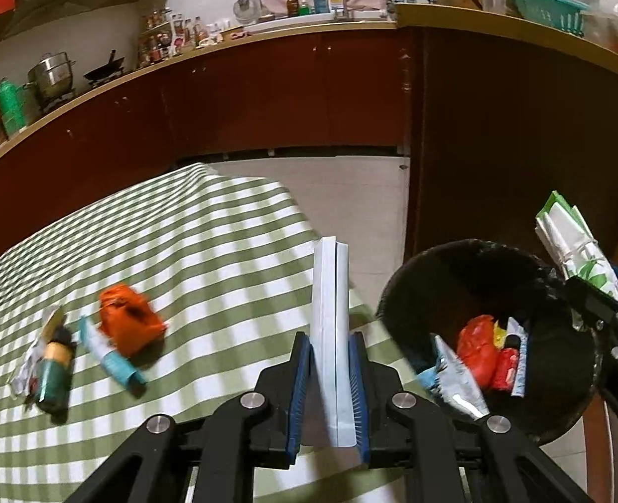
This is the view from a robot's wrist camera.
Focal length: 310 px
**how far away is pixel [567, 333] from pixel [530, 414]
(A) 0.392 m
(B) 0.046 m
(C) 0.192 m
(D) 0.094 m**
(D)

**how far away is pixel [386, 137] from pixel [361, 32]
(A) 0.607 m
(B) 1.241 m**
(A)

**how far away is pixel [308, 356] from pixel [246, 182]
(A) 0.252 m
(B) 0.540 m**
(A)

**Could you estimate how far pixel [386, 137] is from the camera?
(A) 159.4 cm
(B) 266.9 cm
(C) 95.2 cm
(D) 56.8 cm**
(A)

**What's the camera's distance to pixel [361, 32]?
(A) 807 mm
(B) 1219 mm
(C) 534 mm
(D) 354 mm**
(B)

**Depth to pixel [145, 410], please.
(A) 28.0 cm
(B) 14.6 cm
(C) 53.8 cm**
(B)

